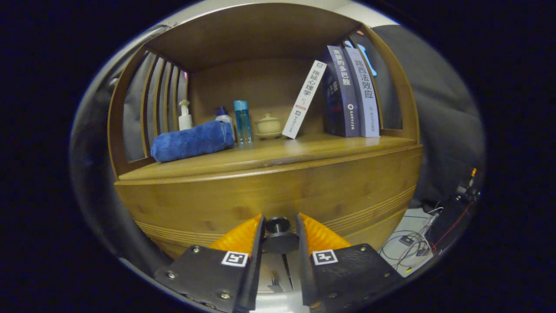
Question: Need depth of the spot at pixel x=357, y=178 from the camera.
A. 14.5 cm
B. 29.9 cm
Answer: A

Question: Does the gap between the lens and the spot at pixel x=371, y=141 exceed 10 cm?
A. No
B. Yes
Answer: B

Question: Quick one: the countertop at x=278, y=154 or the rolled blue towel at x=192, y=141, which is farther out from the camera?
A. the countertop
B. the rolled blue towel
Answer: B

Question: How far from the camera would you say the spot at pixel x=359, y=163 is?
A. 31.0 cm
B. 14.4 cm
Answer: B

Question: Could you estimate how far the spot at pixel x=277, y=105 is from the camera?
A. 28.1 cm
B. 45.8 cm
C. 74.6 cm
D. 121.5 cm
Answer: B

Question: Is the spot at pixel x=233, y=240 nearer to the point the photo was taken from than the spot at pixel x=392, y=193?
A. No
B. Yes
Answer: B

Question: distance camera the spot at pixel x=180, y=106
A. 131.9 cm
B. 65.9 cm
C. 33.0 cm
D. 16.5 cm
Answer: C

